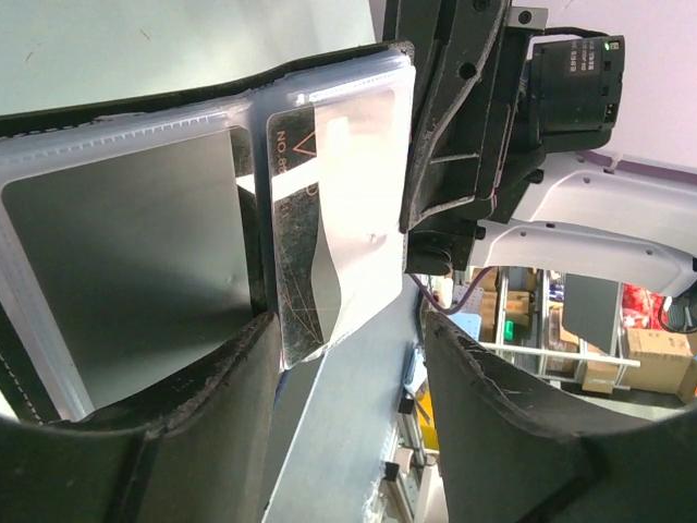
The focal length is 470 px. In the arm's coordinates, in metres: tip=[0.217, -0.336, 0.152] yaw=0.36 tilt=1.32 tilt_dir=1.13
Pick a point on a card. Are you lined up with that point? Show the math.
Card: at (310, 274)
Spot straight below the gripper: (31, 290)
Offset right in the image ≈ 0.004 m
Offset up in the image ≈ 0.013 m
Image right, in the arm's axes = (cos(yaw), sin(yaw)) = (cos(0.36), sin(0.36)) = (0.936, 0.352)
Image up, in the arm's axes = (-sin(yaw), cos(yaw)) = (-0.352, 0.936)
Move = offset right * image right + offset up * image up = 0.004 * (0.936, 0.352) + 0.013 * (-0.352, 0.936) = (-0.001, 0.014) m
Goal = tip + move = (0.217, -0.336) + (-0.001, 0.014) = (0.216, -0.322) m
Length of the move = sqrt((-0.001)^2 + 0.014^2) = 0.014 m
Lined up (within 0.02 m)? 0.014 < 0.02, so yes
